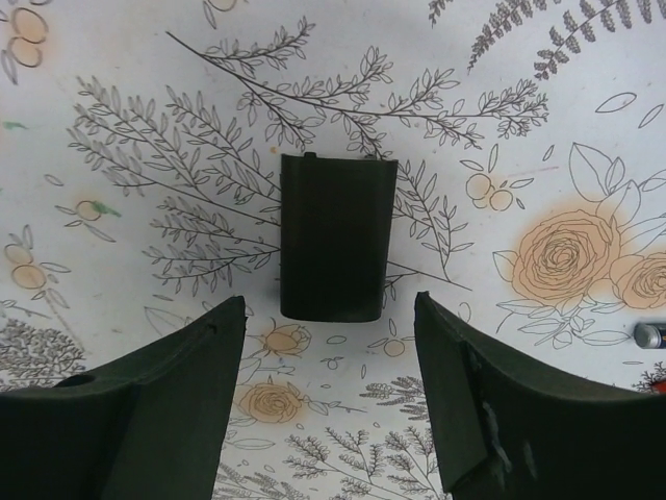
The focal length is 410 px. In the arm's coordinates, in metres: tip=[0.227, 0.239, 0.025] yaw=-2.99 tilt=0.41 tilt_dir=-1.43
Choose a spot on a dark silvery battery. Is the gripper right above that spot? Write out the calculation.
Dark silvery battery: at (648, 333)
Where the gripper would land: (329, 296)
Offset right in the picture ≈ 0.131 m
Offset up in the picture ≈ -0.020 m
Picture right, in the arm's axes = (cos(yaw), sin(yaw)) = (cos(-2.99), sin(-2.99)) = (-0.989, -0.151)
Picture up, in the arm's axes = (-sin(yaw), cos(yaw)) = (0.151, -0.989)
Move = offset right × picture right + offset up × picture up = 0.131 × (-0.989, -0.151) + (-0.020) × (0.151, -0.989) = (-0.133, 0.000) m
New position = tip + move = (0.227, 0.239) + (-0.133, 0.000) = (0.094, 0.239) m
Distance to move = √((-0.133)² + 0.000²) = 0.133 m
Lined up (within 0.02 m)? 0.133 ≥ 0.02, so no
